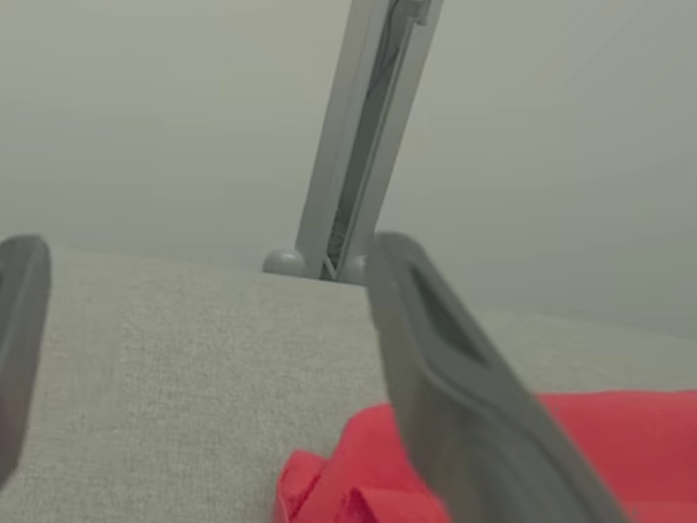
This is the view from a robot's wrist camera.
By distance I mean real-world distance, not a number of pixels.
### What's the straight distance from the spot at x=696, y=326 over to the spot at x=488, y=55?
35.5 centimetres

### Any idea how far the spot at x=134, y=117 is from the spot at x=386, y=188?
23.6 centimetres

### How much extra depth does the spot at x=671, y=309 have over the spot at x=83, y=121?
16.5 centimetres

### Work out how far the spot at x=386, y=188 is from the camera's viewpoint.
73.4 centimetres

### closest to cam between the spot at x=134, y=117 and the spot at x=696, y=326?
The spot at x=134, y=117

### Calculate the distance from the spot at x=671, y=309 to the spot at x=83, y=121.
58.7 centimetres

